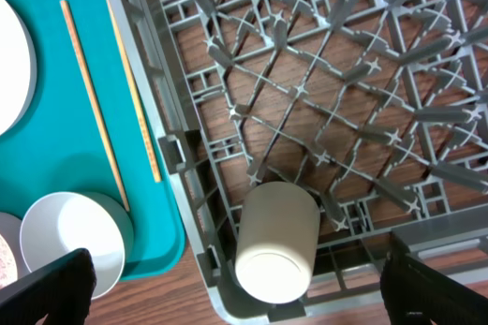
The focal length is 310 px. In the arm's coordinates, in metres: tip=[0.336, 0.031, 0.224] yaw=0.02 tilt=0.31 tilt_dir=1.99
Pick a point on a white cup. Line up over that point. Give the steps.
White cup: at (277, 241)
Going straight down, the gripper lands at: (263, 160)
Offset right in the image ≈ 0.015 m
Offset up in the image ≈ -0.043 m
Image right, in the arm's axes = (cos(yaw), sin(yaw)) = (cos(0.02), sin(0.02)) = (1.000, 0.020)
Image up, in the arm's axes = (-sin(yaw), cos(yaw)) = (-0.020, 1.000)
Move = offset right · image right + offset up · image up = 0.015 · (1.000, 0.020) + (-0.043) · (-0.020, 1.000) = (0.016, -0.043) m
Goal = tip + move = (0.336, 0.031) + (0.016, -0.043) = (0.352, -0.012) m
Distance to move = √(0.016² + (-0.043)²) = 0.046 m
Lined up before the move (within 0.02 m)? 0.046 ≥ 0.02, so no
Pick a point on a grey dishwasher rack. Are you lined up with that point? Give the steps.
Grey dishwasher rack: at (362, 99)
Going straight down, the gripper lands at: (263, 160)
Offset right in the image ≈ 0.093 m
Offset up in the image ≈ 0.060 m
Image right, in the arm's axes = (cos(yaw), sin(yaw)) = (cos(0.02), sin(0.02)) = (1.000, 0.020)
Image up, in the arm's axes = (-sin(yaw), cos(yaw)) = (-0.020, 1.000)
Move = offset right · image right + offset up · image up = 0.093 · (1.000, 0.020) + 0.060 · (-0.020, 1.000) = (0.092, 0.062) m
Goal = tip + move = (0.336, 0.031) + (0.092, 0.062) = (0.428, 0.093) m
Distance to move = √(0.092² + 0.062²) = 0.111 m
Lined up (within 0.02 m)? 0.111 ≥ 0.02, so no
